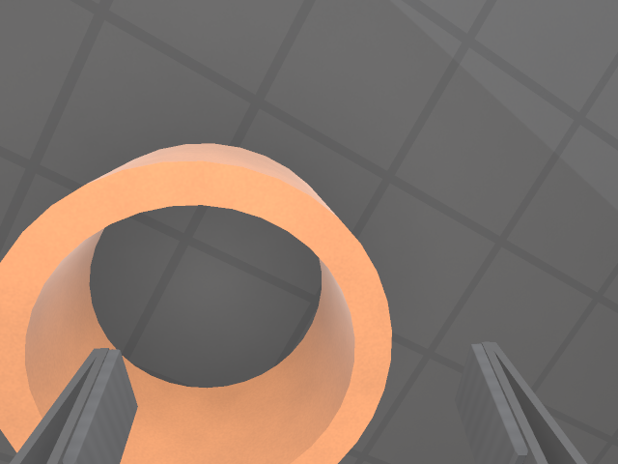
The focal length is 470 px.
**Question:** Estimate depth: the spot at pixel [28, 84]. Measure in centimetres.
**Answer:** 13.4 centimetres

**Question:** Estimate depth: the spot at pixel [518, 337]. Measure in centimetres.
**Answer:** 18.0 centimetres

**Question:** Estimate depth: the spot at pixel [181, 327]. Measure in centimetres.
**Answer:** 15.9 centimetres

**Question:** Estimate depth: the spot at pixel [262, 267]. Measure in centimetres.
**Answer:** 15.8 centimetres

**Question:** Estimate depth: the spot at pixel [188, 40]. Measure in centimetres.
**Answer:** 13.7 centimetres

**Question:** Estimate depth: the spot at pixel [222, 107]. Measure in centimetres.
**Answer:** 14.3 centimetres

